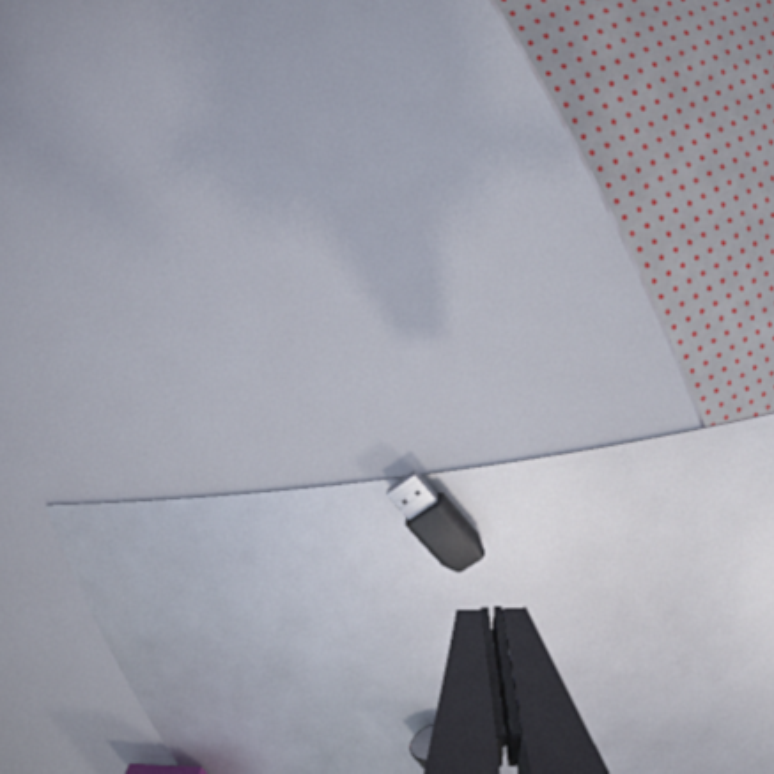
**Question:** Does the plug at (x=436, y=523) lie on the left-hand or right-hand side of the gripper?
**Answer:** Left.

**Question:** Which way, up or down in the wrist camera picture, should the jaws move so they point straight at the point at (x=119, y=112)?
**Answer:** Up.

**Question:** In the wrist camera image, does the gripper need to move up or down to point straight at the point at (x=448, y=55)?
**Answer:** Up.

**Question:** need to line the fingers up with the point at (x=119, y=112), which way, left or right?
**Answer:** Left.

**Question:** The point at (x=448, y=55) sideways from the fingers: how far (cm)?
**Answer:** 0.7 cm left.

**Question:** Suppose you drive the end effector forward by 9 cm. Would you still come up short of the plug at (x=436, y=523)? (Y/N)
**Answer:** N.

